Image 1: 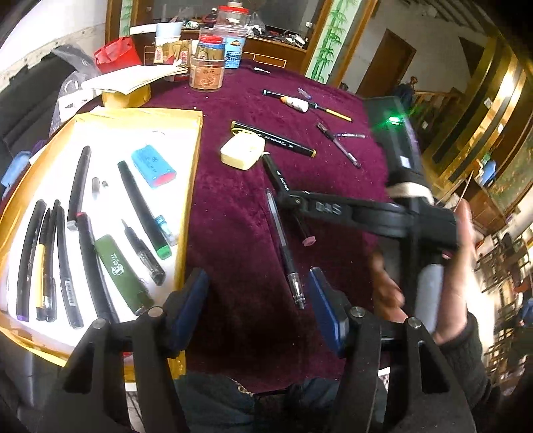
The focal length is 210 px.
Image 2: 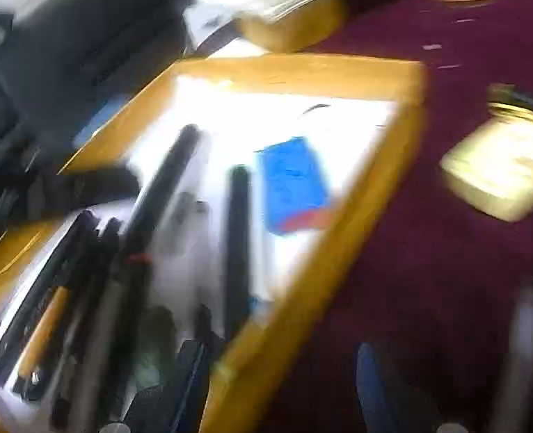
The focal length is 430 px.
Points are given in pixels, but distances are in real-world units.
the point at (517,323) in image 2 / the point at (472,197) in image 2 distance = 7.3 cm
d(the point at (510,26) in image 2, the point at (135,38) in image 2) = 108.2 cm
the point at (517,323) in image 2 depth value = 15.9 cm
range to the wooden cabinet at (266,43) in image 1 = 90.6 cm
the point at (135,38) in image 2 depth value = 114.2 cm
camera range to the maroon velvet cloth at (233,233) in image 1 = 20.8 cm
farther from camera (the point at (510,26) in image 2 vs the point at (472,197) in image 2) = the point at (510,26) in image 2
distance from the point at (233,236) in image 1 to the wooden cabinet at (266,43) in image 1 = 128.8 cm
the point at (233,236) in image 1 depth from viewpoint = 20.5 cm
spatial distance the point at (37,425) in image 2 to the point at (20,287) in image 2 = 12.4 cm
